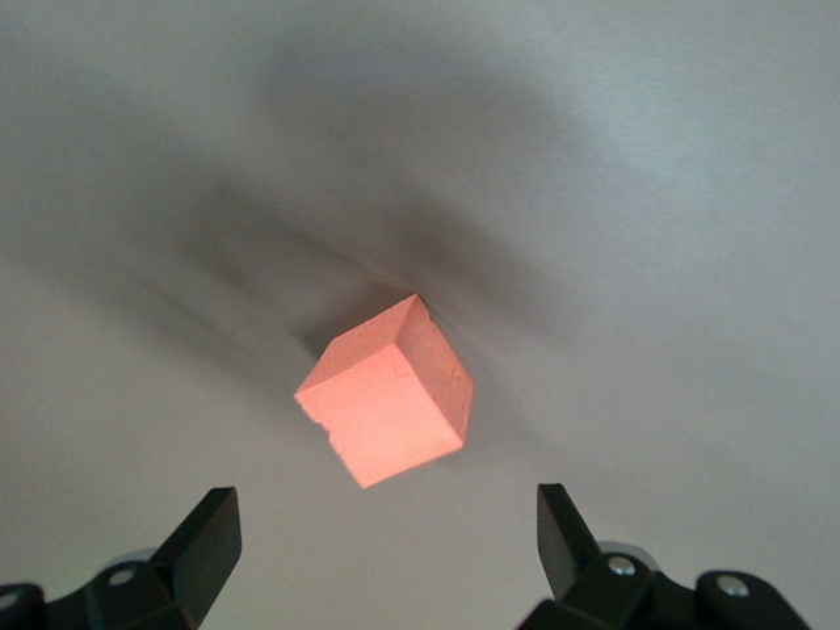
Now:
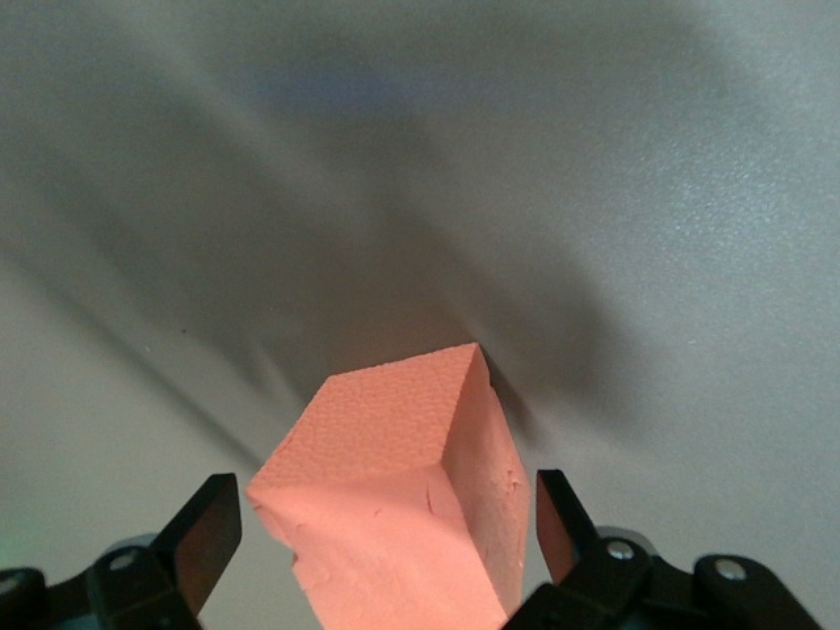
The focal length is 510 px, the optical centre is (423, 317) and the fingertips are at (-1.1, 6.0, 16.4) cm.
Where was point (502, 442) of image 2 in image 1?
[444, 352]
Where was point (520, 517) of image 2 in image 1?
[467, 395]
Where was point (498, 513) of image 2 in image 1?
[444, 385]
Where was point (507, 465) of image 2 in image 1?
[450, 365]
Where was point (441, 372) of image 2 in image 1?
[395, 312]
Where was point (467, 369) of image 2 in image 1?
[410, 305]
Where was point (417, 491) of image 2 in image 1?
[387, 364]
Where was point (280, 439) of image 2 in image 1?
[309, 373]
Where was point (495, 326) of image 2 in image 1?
[427, 282]
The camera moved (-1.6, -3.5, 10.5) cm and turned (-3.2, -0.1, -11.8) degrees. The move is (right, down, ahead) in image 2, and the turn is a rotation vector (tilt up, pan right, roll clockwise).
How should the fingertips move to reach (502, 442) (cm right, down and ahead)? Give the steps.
Same point in image 1: (444, 352)
Lens distortion: small
With the camera's turn undone = (444, 352) rotated by (3.2, 0.1, 11.8) degrees = (440, 327)
Parallax in y = 327 - 442 = -115 px
Pixels from centre = 327 - 317 = 10 px
Depth = (focal length * move down - pixels from centre * move ahead) / parallax = (510 * (-3.5) - 10 * 10.5) / (-115) = (-1785 - 105) / (-115) = -1890 / (-115) = 16.4 cm
Right of the camera = (x - centre x) * depth / focal length = (502 - 423) * 16.4 / 510 = 2.5 cm
Down from the camera = (y - centre y) * depth / focal length = (442 - 317) * 16.4 / 510 = 4.0 cm
Offset = (right, down, depth) - fingertips = (2.5, 4.0, 16.4) - (-1.1, 6.0, 16.4) = (3.6, -2.0, 0.0) cm
Would closing now pinch that exact spot? no
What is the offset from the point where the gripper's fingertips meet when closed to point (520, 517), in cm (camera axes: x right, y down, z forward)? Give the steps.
Same point in image 1: (467, 395)
Lens distortion: small
With the camera's turn undone = (467, 395) rotated by (3.2, 0.1, 11.8) degrees = (454, 374)
Parallax in y = 374 - 517 = -143 px
Pixels from centre = 374 - 317 = 57 px
Depth = (focal length * move down - pixels from centre * move ahead) / parallax = (510 * (-3.5) - 57 * 10.5) / (-143) = (-1785 - 598.5) / (-143) = -2383.5 / (-143) = 16.7 cm
Right of the camera = (x - centre x) * depth / focal length = (520 - 423) * 16.7 / 510 = 3.2 cm
Down from the camera = (y - centre y) * depth / focal length = (517 - 317) * 16.7 / 510 = 6.5 cm
Offset = (right, down, depth) - fingertips = (3.2, 6.5, 16.7) - (-1.1, 6.0, 16.4) = (4.3, 0.5, 0.3) cm
Would closing now pinch that exact spot? maybe
